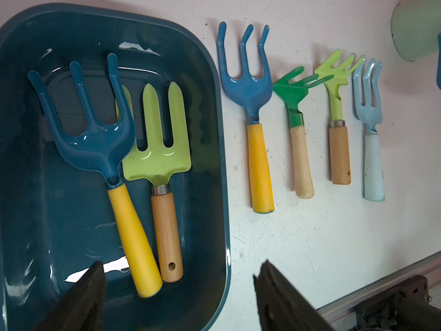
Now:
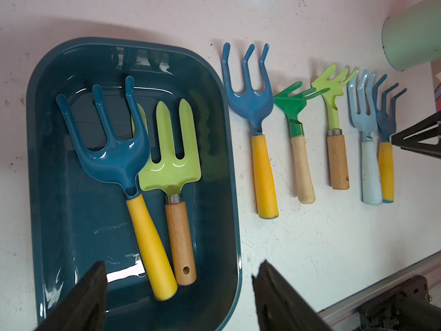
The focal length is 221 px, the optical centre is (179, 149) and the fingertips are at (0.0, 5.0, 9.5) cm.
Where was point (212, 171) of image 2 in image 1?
[204, 160]
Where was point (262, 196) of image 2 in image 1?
[257, 189]
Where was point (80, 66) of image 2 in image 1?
[56, 38]
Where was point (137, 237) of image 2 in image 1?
[119, 230]
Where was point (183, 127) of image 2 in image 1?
[172, 112]
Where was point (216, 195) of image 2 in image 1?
[206, 186]
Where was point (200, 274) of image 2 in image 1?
[186, 270]
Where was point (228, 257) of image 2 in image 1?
[216, 253]
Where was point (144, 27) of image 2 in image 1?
[131, 2]
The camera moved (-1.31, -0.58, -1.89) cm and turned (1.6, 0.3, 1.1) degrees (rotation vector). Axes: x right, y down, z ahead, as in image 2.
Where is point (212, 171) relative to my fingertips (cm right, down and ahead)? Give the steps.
Same point in image 1: (204, 160)
Lens distortion: small
With the camera's turn undone = (204, 160) rotated by (-1.6, -0.3, -1.1) degrees = (203, 166)
Disparity in x = 203 - 212 = -9 px, too small to triangulate
Estimated depth: about 23.7 cm
Right of the camera: about 3.6 cm
Down from the camera: about 2.1 cm
From the fingertips = (right, down, depth) - fingertips = (3.6, 2.1, 23.7) - (0.0, 5.0, 9.5) = (3.6, -2.9, 14.2) cm
Would the fingertips close on that exact spot? no
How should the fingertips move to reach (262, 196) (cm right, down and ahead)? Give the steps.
Same point in image 1: (257, 189)
Lens distortion: small
With the camera's turn undone = (257, 189) rotated by (-1.6, -0.3, -1.1) degrees = (257, 194)
Disparity in x = 257 - 262 = -5 px, too small to triangulate
Estimated depth: about 28.5 cm
Right of the camera: about 10.7 cm
Down from the camera: about 5.6 cm
From the fingertips = (right, down, depth) - fingertips = (10.7, 5.6, 28.5) - (0.0, 5.0, 9.5) = (10.7, 0.6, 19.0) cm
Would the fingertips close on that exact spot? no
